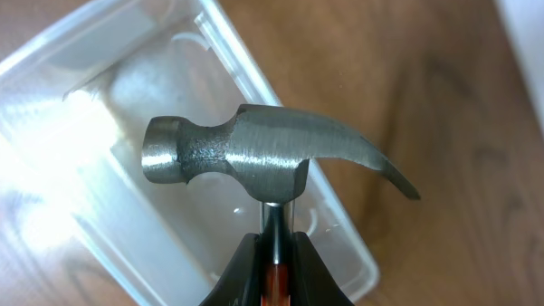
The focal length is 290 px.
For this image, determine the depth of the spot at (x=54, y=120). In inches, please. That's 12 inches.
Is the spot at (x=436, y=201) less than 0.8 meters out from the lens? yes
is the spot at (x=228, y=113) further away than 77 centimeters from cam no
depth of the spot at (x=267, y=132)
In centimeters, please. The spot at (x=267, y=132) sits about 7 centimeters away.
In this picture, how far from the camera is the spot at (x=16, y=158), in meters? Depth: 0.30 meters.
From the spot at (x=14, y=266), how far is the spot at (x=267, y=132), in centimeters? I get 40 centimeters.
